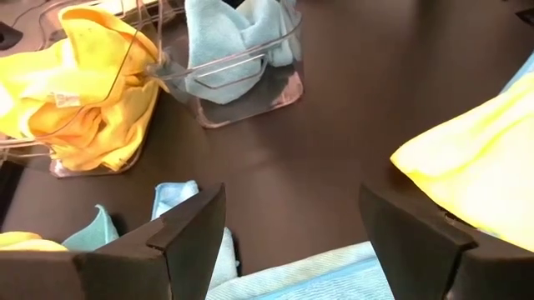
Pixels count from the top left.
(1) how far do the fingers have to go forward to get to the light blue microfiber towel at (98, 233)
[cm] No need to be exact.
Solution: roughly 15 centimetres
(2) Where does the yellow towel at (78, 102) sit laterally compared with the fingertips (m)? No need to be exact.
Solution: 0.21 metres to the left
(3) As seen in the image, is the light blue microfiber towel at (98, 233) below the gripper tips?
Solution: yes
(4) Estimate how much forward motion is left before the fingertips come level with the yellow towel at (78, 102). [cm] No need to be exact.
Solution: roughly 19 centimetres
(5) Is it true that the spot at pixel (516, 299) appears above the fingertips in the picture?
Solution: no
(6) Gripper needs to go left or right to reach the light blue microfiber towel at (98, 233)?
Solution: left
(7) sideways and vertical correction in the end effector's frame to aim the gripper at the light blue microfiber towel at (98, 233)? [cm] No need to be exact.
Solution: 20 centimetres to the left; 13 centimetres down
